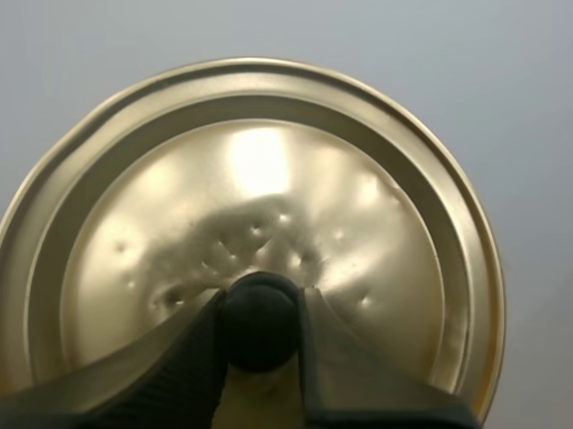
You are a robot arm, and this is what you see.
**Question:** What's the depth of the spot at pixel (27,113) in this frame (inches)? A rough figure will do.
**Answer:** approx. 11 in

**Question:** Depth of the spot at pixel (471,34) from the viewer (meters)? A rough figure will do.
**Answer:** approx. 0.32 m

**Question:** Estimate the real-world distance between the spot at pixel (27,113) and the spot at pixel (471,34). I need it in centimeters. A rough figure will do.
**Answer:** approx. 35 cm

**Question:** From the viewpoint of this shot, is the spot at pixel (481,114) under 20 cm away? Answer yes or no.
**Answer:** no

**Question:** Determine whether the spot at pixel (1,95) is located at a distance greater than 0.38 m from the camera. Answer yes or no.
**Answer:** no

